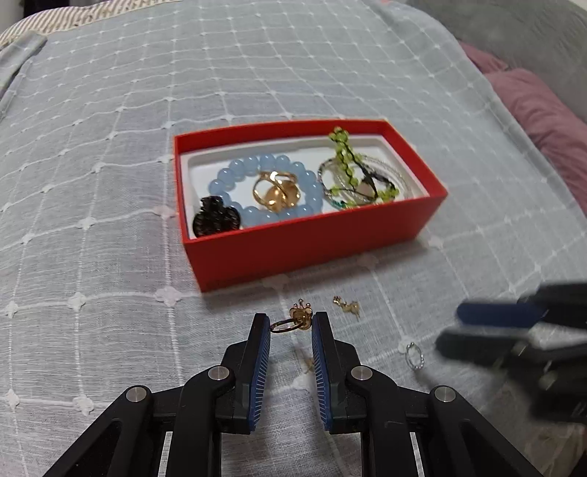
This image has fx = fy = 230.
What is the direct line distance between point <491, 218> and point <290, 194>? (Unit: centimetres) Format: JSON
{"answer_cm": 25}
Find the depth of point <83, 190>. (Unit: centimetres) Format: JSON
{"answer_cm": 20}
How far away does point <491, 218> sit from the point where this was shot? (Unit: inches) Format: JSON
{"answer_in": 10}
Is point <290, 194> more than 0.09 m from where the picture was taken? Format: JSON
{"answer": true}
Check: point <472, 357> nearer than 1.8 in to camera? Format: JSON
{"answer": false}
